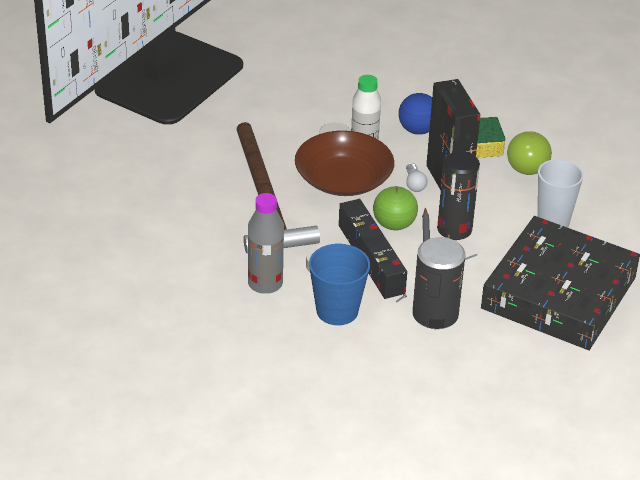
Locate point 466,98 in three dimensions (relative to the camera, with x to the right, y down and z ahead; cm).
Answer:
(21.9, -21.2, 254.9)

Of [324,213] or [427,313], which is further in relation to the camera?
[324,213]

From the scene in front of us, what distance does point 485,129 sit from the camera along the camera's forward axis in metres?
2.700

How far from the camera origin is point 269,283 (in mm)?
2438

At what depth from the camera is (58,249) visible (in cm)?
251.0

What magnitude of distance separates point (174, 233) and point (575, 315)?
61.0 centimetres

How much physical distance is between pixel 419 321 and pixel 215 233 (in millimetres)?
352

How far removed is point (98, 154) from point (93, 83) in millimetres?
116

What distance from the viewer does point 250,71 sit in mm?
2863

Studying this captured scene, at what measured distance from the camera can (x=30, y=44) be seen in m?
2.905

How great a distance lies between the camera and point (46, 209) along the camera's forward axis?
257.8 centimetres

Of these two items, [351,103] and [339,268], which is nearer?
[339,268]

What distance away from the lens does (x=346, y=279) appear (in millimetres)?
2426

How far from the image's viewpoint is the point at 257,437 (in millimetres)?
2240

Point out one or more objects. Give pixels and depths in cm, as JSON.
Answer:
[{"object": "box", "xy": [450, 125], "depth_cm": 253.8}, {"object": "can", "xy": [438, 283], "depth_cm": 234.1}]

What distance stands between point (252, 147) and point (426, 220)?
0.306m

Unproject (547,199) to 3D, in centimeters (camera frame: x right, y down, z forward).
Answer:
(33.6, -6.0, 251.6)

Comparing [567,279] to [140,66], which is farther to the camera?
[140,66]
